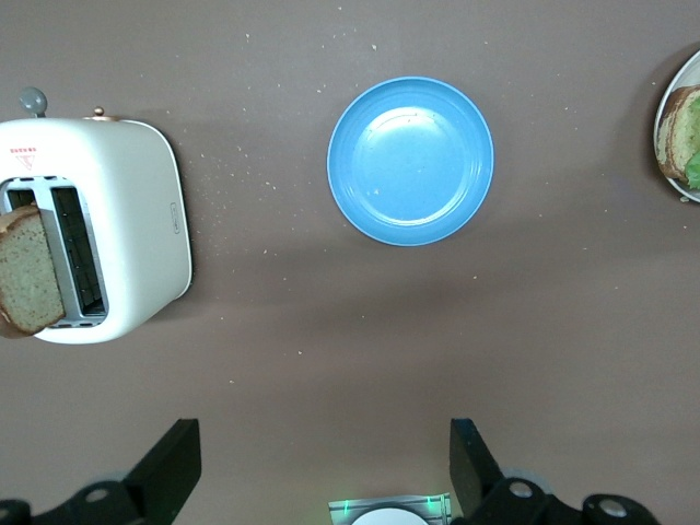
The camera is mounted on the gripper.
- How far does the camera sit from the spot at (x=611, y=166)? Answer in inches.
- About 20.7 inches.
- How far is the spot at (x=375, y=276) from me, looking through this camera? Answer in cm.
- About 57.4 centimetres.
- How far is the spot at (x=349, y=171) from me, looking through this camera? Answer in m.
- About 0.524 metres.
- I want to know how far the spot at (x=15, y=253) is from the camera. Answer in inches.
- About 14.4 inches.
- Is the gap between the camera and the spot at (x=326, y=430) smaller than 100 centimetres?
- Yes.
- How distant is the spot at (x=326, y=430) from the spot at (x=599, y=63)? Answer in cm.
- About 60.8 centimetres.
